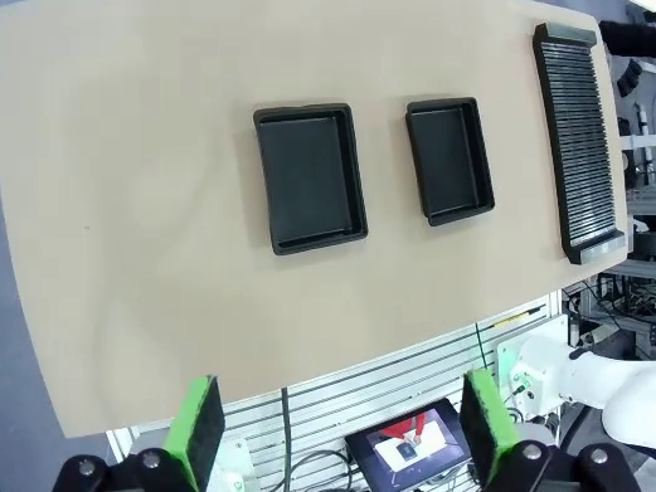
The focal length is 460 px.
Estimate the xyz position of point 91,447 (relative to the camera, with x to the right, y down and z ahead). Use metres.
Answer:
(-0.818, 0.691, 1.308)

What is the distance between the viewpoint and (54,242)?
503 millimetres

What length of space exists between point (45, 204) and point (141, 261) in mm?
147

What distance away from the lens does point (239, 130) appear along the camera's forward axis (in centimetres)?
58.3

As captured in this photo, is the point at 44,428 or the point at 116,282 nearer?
the point at 116,282

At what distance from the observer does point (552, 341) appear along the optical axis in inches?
37.88

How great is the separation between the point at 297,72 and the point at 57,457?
148.1 cm

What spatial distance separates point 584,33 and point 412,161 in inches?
20.52

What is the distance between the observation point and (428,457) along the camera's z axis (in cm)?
80.3

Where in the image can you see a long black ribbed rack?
[581, 144]

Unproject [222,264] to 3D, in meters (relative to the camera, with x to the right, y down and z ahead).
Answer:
(-0.140, 0.025, 0.590)

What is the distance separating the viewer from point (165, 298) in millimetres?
565

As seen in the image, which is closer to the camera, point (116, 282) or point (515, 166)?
point (116, 282)

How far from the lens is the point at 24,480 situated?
3.980ft

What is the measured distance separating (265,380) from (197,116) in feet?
1.231

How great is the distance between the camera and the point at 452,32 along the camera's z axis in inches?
27.47

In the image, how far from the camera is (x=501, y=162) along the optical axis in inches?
29.79

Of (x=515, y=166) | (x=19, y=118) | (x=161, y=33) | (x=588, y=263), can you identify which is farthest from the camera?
(x=588, y=263)
